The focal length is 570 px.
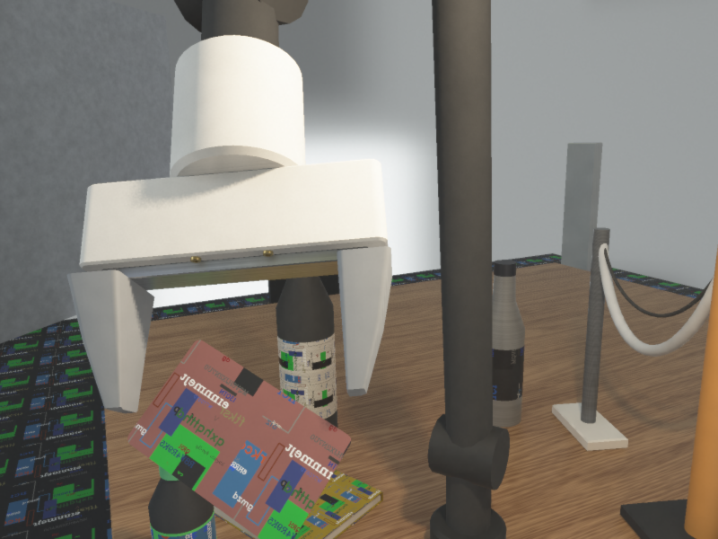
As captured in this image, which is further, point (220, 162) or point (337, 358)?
point (337, 358)

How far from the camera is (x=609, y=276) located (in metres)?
0.719

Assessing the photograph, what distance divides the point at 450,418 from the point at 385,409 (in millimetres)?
359

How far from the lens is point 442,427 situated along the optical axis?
21.22 inches

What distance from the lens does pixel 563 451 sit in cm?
74.3

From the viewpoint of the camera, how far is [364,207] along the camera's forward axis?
0.266 m

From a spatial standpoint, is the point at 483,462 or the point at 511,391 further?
the point at 511,391

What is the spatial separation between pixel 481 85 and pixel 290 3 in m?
0.160

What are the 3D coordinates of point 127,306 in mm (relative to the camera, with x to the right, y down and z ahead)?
(-107, 17, 265)

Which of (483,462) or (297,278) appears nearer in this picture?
(483,462)

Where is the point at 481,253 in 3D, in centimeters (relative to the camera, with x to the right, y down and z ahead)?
(9.9, -1.3, 46.4)

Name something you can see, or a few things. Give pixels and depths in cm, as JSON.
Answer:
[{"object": "card", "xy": [240, 443], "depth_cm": 25.0}, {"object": "bottle", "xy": [506, 347], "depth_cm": 78.0}]

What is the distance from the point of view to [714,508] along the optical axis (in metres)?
0.545

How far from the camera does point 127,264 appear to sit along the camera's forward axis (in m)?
0.269

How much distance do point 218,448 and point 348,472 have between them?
491 mm

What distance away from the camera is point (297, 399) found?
0.748m

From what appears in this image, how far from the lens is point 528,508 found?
2.071ft

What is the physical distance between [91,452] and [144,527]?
7.397 feet
